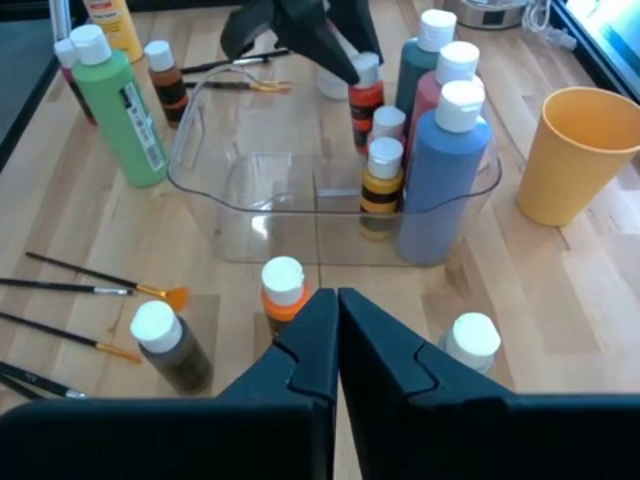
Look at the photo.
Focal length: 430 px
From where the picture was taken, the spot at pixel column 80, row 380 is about 33.9 centimeters away.
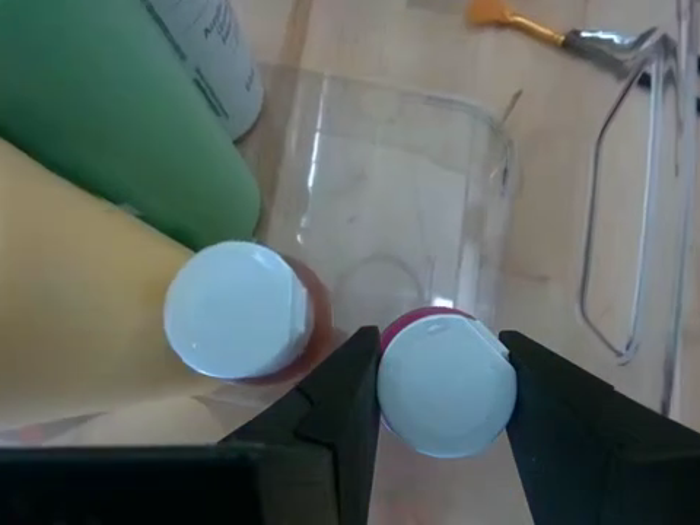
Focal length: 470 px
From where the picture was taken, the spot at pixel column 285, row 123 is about 21.5 centimeters away.
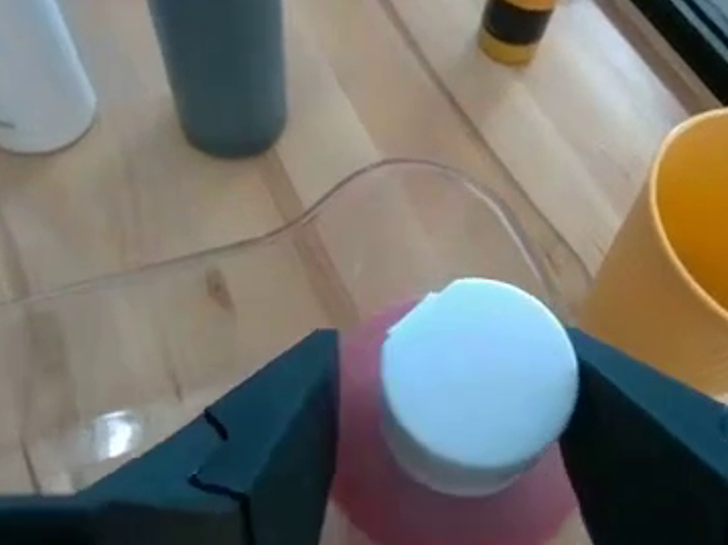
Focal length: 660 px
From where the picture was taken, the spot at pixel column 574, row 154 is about 31.6 centimeters away.
